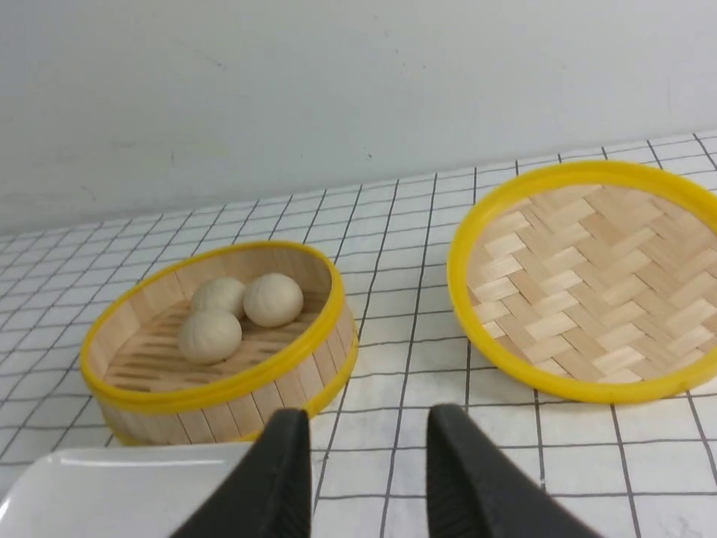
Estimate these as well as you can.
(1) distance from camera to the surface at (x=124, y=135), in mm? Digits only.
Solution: 882
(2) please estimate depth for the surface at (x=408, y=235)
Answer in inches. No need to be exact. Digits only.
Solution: 28
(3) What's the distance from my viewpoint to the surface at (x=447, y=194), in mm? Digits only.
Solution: 769
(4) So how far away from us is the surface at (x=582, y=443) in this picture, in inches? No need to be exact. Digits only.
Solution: 17
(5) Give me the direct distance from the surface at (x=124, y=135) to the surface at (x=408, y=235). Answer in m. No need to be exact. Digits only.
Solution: 0.42
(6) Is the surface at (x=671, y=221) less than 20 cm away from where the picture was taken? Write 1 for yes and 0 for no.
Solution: 0
